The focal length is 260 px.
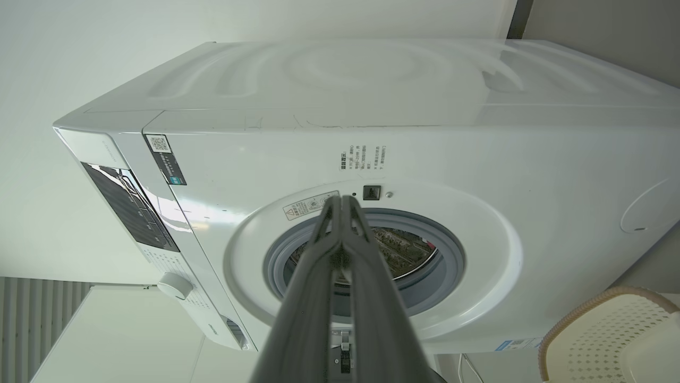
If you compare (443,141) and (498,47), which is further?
(498,47)

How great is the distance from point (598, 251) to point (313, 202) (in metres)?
0.45

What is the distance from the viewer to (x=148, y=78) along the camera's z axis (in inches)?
15.24

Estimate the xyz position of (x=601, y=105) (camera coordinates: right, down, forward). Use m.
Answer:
(0.319, -0.099, 0.303)

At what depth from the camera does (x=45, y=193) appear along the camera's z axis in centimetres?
104.0

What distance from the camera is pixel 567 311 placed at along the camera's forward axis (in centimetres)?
51.4

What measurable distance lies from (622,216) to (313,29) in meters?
0.77

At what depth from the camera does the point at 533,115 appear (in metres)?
0.28

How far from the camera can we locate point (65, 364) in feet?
3.96

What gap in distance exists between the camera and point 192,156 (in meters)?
0.28

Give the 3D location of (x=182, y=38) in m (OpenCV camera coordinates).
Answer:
(-0.432, -0.414, 0.713)

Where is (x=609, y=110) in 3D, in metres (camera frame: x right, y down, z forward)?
(0.315, -0.089, 0.289)

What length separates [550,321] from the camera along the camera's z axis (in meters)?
0.54

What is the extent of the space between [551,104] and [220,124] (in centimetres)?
37.7

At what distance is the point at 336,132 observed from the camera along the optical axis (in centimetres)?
26.2

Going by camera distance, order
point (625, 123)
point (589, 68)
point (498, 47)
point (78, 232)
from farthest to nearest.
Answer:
point (78, 232) > point (498, 47) > point (589, 68) > point (625, 123)

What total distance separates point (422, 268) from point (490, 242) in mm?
208

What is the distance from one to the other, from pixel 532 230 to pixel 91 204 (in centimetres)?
150.4

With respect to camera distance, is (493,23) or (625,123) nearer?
(625,123)

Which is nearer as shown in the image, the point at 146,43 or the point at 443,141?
the point at 443,141

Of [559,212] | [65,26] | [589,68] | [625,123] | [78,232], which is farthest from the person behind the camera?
[78,232]

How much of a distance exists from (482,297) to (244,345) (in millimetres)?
539

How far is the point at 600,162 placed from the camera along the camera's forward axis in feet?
0.94
